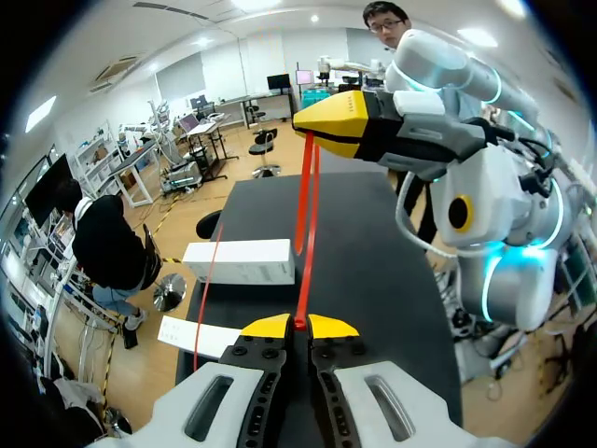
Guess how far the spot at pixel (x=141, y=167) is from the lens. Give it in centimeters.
361.8 centimeters

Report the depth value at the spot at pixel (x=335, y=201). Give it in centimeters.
71.7 centimeters

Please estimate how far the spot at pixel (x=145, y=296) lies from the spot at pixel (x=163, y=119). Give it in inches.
117.1 inches

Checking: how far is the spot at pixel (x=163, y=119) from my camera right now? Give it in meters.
2.430 meters

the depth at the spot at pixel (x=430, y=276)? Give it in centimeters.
46.3 centimeters

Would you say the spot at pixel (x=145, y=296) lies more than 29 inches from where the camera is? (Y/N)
Y

